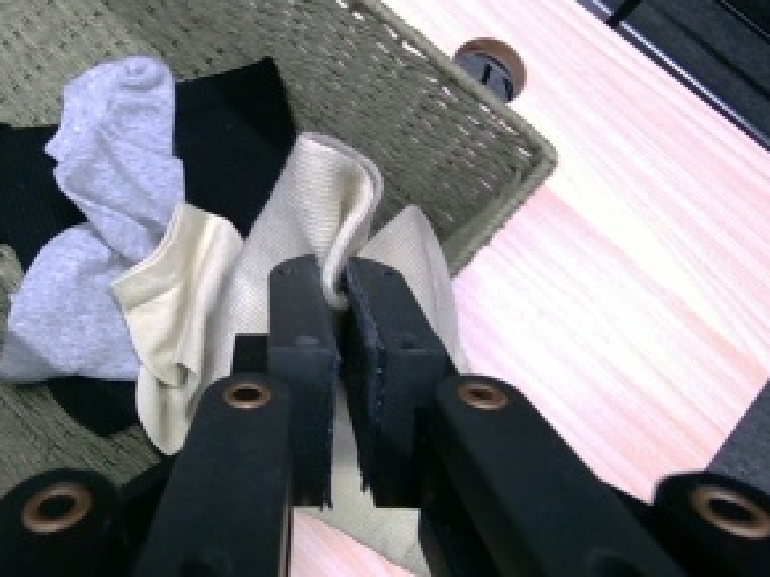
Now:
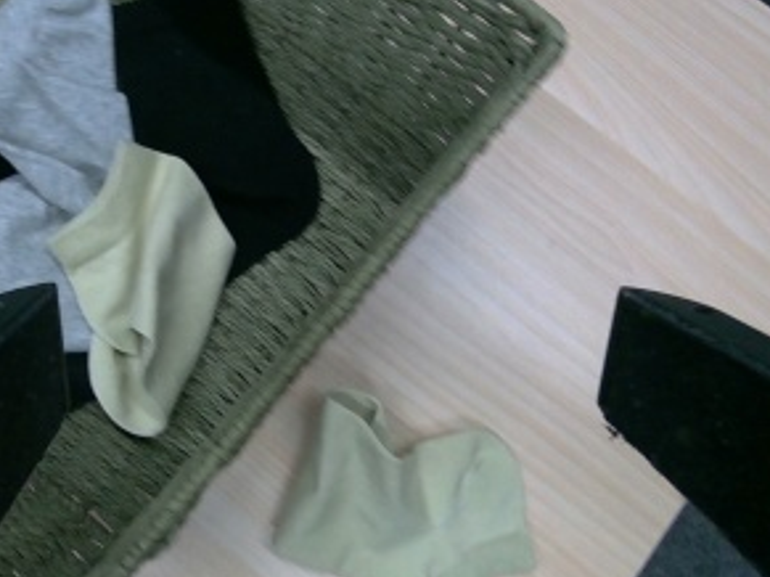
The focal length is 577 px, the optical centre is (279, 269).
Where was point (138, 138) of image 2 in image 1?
[189, 198]
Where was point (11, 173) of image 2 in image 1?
[81, 221]
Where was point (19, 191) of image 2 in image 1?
[88, 238]
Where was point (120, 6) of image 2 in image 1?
[181, 84]
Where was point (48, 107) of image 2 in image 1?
[118, 167]
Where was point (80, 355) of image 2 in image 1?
[129, 384]
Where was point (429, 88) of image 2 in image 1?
[443, 178]
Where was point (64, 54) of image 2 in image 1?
[132, 121]
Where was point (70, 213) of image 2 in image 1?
[130, 260]
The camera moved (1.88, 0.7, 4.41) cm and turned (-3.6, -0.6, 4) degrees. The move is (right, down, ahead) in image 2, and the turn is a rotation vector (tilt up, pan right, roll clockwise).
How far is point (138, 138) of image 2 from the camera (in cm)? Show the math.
Match in image 1: (189, 198)
Lens distortion: small
Corrected for the turn = (189, 198) rotated by (3.6, 0.6, -4) degrees = (188, 167)
Shift in x = 188 − 138 = 50 px
Pixels from centre = 188 − 279 = -91 px
Depth = (focal length × move right − pixels from centre × move ahead) ÷ shift = (577 × 1.88 − (-91) × 4.41) ÷ 50 = (1084.76 − (-401.31)) ÷ 50 = 1486.07 ÷ 50 = 29.7 cm
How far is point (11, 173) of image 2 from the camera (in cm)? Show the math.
Match in image 1: (81, 221)
Lens distortion: small
Corrected for the turn = (81, 221) rotated by (3.6, 0.6, -4) degrees = (82, 198)
Shift in x = 82 − 11 = 71 px
Pixels from centre = 82 − 279 = -197 px
Depth = (focal length × move right − pixels from centre × move ahead) ÷ shift = (577 × 1.88 − (-197) × 4.41) ÷ 71 = (1084.76 − (-868.77)) ÷ 71 = 1953.53 ÷ 71 = 27.5 cm
